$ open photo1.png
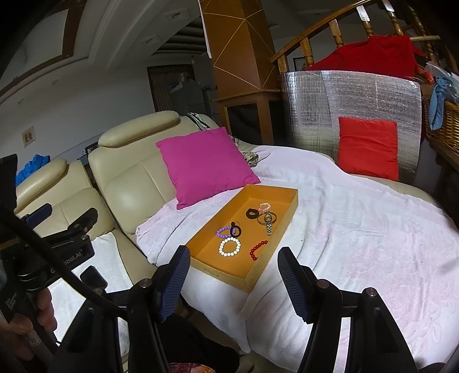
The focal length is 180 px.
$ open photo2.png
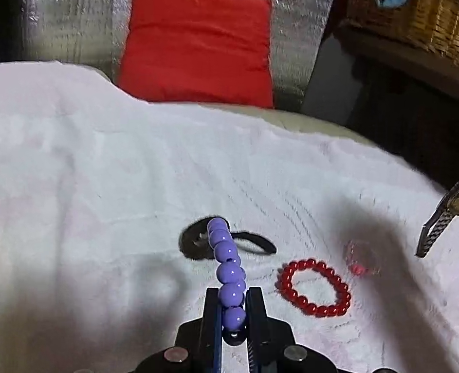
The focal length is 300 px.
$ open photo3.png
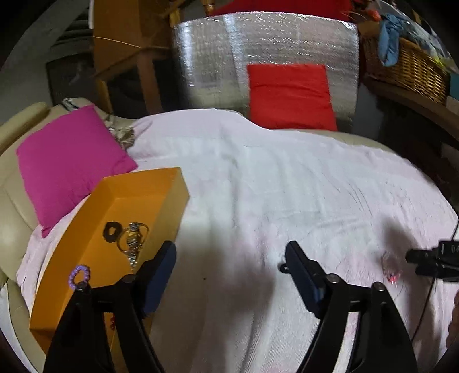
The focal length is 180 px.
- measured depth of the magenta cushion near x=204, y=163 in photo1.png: 30 in.
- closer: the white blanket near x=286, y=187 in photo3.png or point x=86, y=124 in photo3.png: The white blanket near x=286, y=187 in photo3.png.
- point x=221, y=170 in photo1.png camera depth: 30 in.
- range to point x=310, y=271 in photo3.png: 3 in.
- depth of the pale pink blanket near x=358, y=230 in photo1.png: 16 in.
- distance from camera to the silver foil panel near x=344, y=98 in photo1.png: 32 in.
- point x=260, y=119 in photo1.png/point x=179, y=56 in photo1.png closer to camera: Point x=260, y=119 in photo1.png.
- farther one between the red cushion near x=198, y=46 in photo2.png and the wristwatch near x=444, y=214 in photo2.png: The red cushion.
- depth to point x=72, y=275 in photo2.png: 8 in.
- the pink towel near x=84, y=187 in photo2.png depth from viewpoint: 11 in.
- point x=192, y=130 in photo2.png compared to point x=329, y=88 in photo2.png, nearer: Point x=192, y=130 in photo2.png.
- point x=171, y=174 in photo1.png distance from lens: 29 in.
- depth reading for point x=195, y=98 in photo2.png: 27 in.
